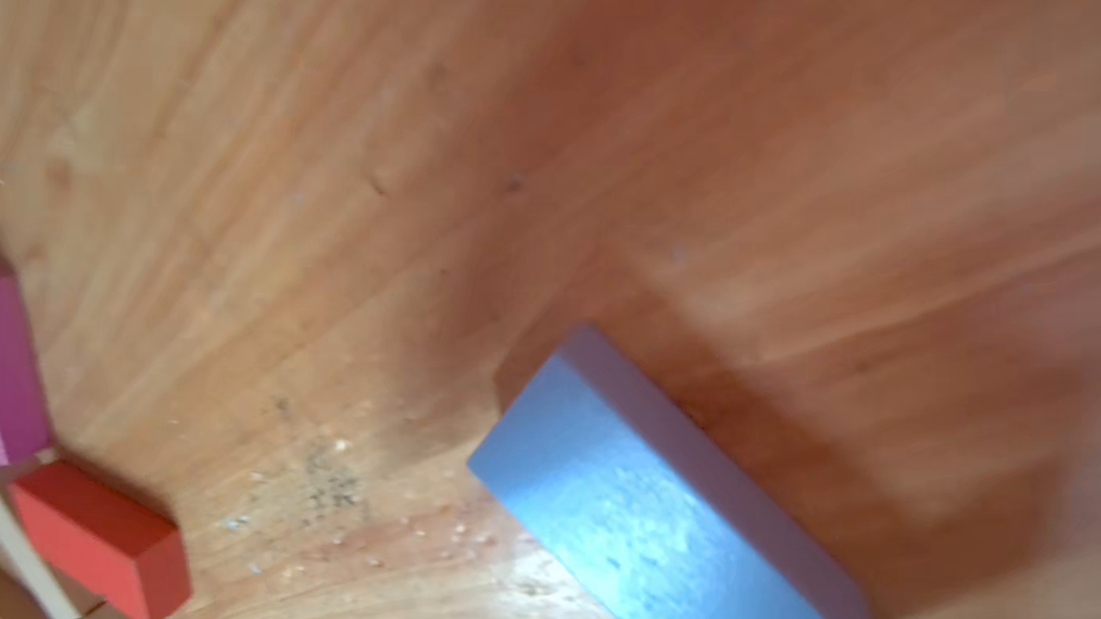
If a laser dot intended for the orange block at <96, 534> fell on the light blue block at <666, 531>, would the dot be off to the right or left of where it should be?
right

Measured horizontally, which is nearer the right border of the photo: the orange block at <96, 534> or the light blue block at <666, 531>?
the light blue block

If both were the same real size, which would look bigger in the photo: the orange block at <96, 534> or the light blue block at <666, 531>?
the light blue block

